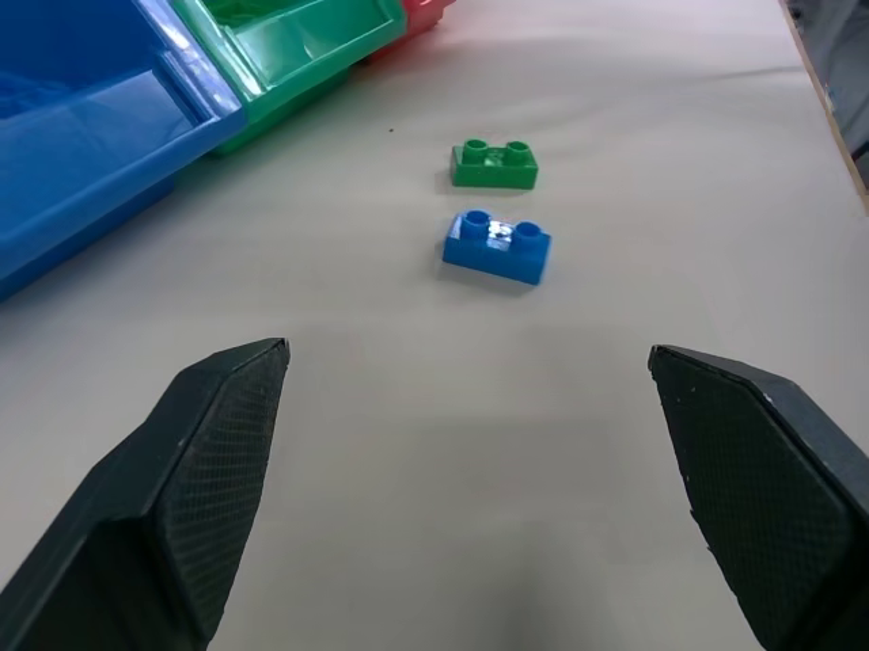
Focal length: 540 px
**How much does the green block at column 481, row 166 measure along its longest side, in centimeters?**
About 3.3 cm

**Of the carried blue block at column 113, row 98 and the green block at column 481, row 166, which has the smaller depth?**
The carried blue block

